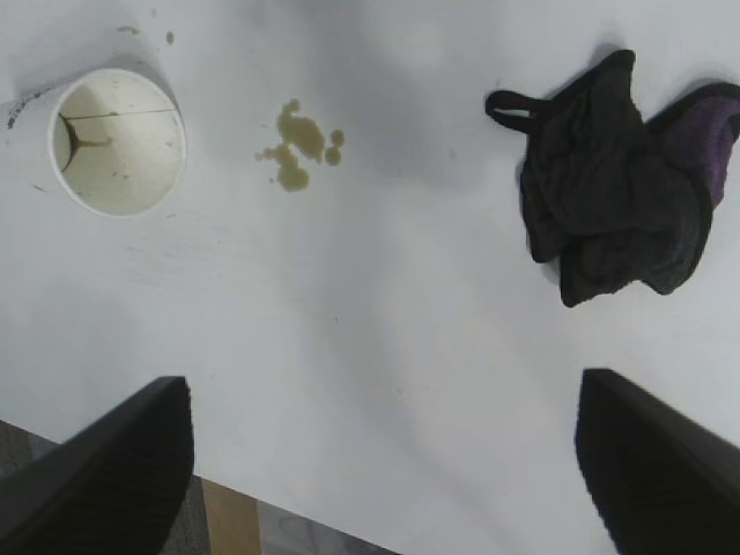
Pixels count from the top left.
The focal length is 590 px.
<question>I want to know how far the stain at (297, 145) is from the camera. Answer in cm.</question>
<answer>34.6</answer>
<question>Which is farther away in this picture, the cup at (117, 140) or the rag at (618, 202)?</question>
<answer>cup</answer>
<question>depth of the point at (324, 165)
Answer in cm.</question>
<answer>34.2</answer>
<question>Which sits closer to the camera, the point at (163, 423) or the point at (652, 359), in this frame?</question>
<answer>point at (163, 423)</answer>
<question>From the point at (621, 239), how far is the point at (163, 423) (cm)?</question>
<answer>20.5</answer>
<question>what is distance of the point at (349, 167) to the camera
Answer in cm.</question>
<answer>33.5</answer>
